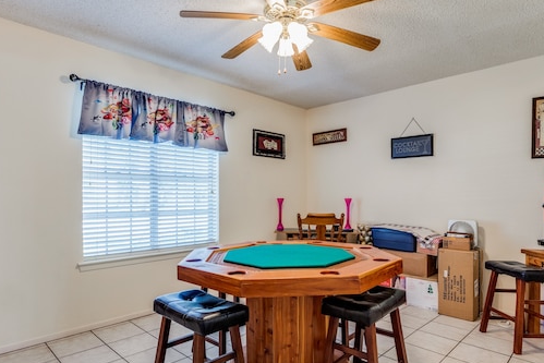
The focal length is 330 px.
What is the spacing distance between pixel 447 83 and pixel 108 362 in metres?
4.29

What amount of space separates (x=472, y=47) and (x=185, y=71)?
2.85m

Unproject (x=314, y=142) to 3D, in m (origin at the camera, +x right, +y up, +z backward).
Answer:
(0.65, 0.59, -5.08)

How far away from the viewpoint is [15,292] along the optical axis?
2596 mm

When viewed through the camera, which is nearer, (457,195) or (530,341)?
(530,341)

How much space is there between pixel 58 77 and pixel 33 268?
1.62 m

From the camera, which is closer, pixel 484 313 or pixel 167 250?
pixel 484 313

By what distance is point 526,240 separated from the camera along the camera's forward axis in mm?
3208

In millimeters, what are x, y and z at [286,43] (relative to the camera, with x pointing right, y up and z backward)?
(94, 912, -2229)

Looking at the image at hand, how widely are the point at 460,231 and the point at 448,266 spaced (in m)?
0.43

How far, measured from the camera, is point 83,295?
2932 millimetres

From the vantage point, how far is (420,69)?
358cm

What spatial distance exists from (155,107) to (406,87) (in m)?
2.97

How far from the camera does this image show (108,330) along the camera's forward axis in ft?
9.67

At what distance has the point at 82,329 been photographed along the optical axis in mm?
2902

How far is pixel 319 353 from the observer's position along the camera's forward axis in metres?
1.96

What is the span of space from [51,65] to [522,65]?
173 inches

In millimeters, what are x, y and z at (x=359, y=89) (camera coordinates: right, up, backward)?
(1112, 1159, -4254)

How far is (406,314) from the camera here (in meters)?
3.36

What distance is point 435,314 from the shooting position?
3352 mm
